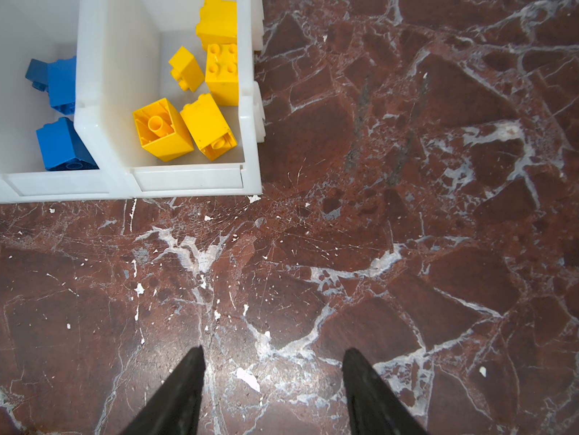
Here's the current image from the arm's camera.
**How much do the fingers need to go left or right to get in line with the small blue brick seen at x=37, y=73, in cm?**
Left: 22.9 centimetres

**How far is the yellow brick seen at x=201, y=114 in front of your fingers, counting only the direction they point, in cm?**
Roughly 16.7 centimetres

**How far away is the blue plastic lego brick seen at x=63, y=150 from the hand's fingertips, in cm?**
Roughly 25.8 centimetres

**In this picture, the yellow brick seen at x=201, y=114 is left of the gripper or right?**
Left

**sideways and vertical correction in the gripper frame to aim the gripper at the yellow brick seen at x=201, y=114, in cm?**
Left: 6.5 centimetres; up: 6.8 centimetres

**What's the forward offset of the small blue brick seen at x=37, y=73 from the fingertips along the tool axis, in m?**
Roughly 0.204 metres

